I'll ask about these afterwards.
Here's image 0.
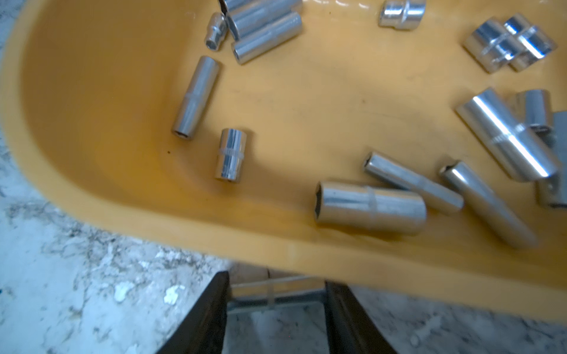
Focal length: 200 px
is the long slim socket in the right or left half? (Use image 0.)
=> left
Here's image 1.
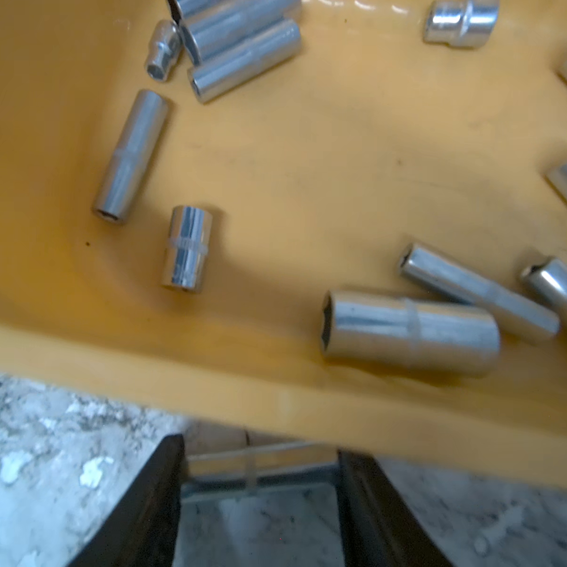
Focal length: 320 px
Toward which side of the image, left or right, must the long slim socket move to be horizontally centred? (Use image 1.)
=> right
